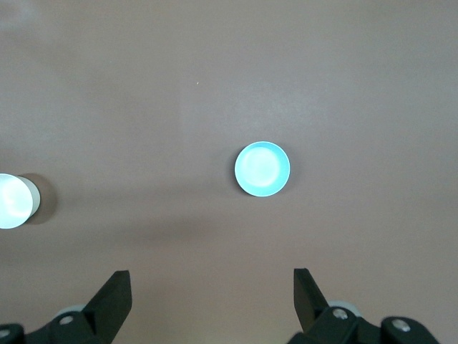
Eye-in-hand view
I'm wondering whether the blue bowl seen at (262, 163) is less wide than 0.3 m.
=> yes
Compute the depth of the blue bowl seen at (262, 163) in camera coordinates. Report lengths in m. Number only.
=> 0.637
